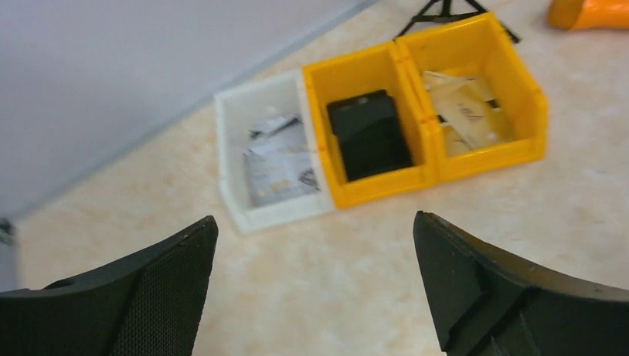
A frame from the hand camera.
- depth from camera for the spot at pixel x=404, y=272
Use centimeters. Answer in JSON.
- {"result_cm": 37.8}
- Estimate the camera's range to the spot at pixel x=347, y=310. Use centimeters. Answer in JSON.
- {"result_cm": 37.7}
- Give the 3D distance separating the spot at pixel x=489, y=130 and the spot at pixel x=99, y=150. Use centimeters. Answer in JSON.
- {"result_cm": 57.7}
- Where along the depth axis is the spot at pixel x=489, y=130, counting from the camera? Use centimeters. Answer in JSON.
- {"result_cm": 40.4}
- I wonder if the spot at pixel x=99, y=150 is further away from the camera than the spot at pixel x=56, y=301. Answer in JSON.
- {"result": true}
